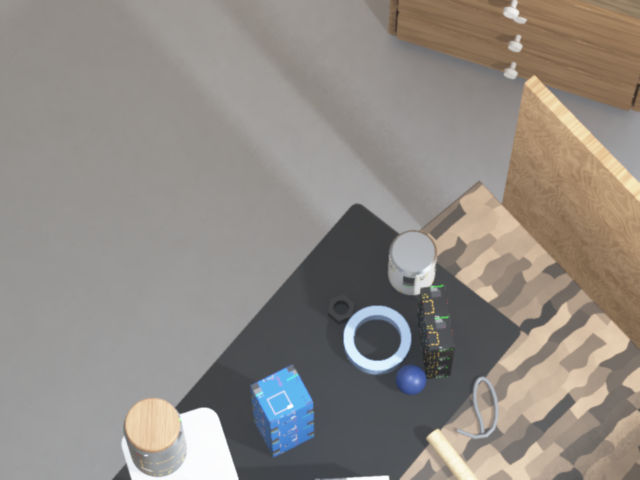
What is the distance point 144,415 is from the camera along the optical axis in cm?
357.6

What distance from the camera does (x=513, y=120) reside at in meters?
5.00

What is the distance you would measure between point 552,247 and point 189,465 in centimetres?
89.8

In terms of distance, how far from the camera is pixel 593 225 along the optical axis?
159.58 inches

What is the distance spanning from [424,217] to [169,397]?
23.93 inches

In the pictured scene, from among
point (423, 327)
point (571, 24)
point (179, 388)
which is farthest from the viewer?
point (179, 388)

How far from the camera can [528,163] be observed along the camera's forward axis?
13.487 feet

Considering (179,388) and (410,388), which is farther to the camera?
(179,388)

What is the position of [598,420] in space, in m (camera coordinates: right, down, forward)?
(0.434, 0.281, 3.960)

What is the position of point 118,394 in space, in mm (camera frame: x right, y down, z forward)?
(-383, 293, 4824)

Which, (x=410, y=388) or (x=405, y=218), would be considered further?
(x=405, y=218)

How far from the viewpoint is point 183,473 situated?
3.71 metres

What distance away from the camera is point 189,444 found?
12.203ft

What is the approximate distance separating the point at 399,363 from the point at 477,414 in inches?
5.72

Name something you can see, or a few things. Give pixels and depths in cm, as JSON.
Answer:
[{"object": "ball", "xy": [411, 379], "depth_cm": 393.4}]

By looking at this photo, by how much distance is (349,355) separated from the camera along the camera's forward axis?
156.33 inches

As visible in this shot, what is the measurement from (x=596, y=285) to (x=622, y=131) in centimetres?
80.3

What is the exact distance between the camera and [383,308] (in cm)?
399.5
